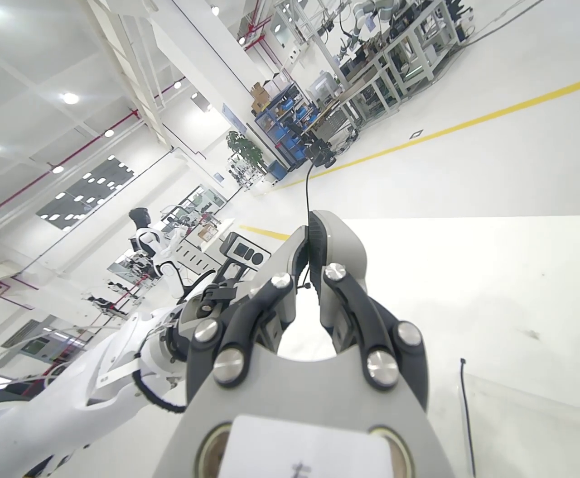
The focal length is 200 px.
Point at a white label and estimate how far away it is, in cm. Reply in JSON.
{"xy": [263, 447], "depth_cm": 4.3}
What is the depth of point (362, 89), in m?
3.53
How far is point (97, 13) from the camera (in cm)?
346.7
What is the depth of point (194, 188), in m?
6.22
